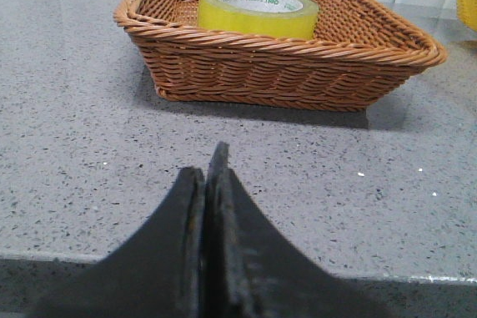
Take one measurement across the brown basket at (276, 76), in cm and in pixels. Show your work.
Real size ~ 23.2 cm
Edge pixels: (118, 23), (440, 44)
Apparent size = sqrt((440 - 118)**2 + (44 - 23)**2) = 323 px
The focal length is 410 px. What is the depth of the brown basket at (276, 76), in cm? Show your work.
Distance from the camera = focal length * real size / apparent size = 410 * 23.2 / 323 = 29.4 cm
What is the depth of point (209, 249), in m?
0.097
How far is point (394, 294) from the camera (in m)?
0.193
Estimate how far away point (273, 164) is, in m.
0.259
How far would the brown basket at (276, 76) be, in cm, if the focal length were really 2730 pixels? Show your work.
Distance from the camera = focal length * real size / apparent size = 2730 * 23.2 / 323 = 196.1 cm
